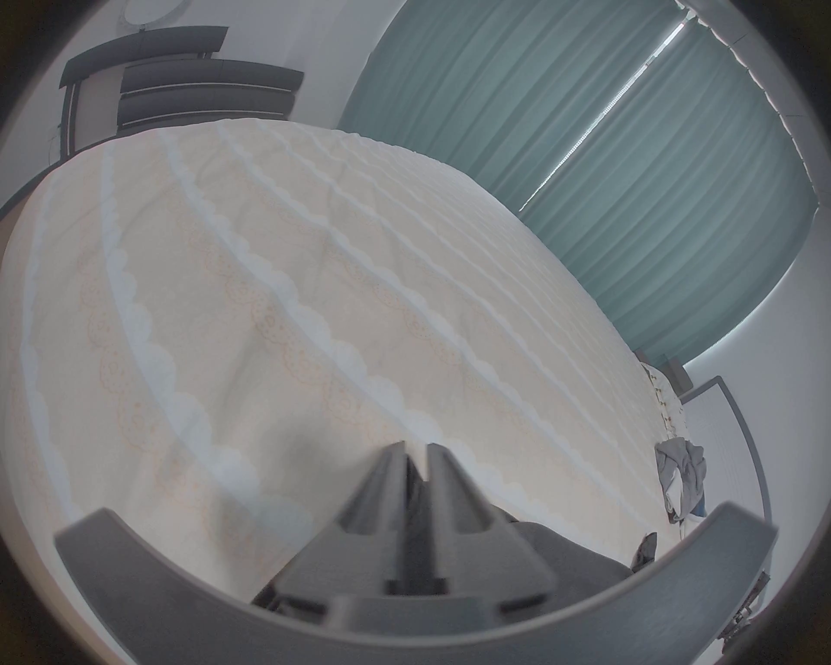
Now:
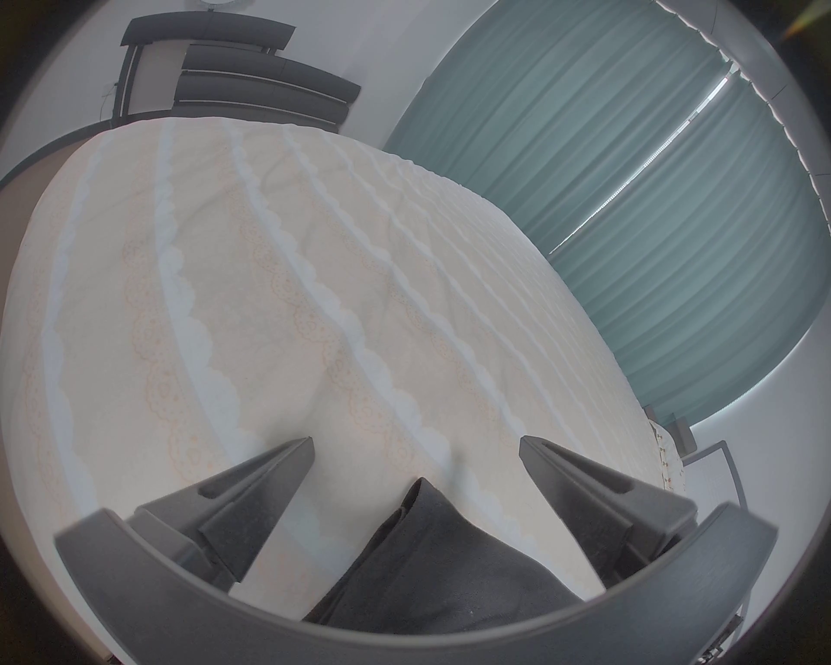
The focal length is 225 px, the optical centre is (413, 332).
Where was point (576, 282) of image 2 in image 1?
[550, 233]
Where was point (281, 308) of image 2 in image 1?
[213, 280]
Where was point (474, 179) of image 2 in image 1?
[432, 146]
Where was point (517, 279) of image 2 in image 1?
[479, 233]
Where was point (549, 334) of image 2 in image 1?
[519, 281]
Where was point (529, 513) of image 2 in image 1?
[511, 460]
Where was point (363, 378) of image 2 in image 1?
[297, 333]
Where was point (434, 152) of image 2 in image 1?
[388, 125]
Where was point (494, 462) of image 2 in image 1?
[459, 407]
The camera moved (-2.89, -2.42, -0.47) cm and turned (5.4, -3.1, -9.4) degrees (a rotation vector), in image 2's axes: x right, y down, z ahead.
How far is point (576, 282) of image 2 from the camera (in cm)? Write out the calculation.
Same point in image 1: (550, 233)
Lens distortion: too large to triangulate
Depth by eye ≈ 116.0 cm
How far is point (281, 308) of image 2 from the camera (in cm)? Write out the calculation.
Same point in image 1: (213, 280)
Lens distortion: too large to triangulate
Depth by eye ≈ 11.4 cm
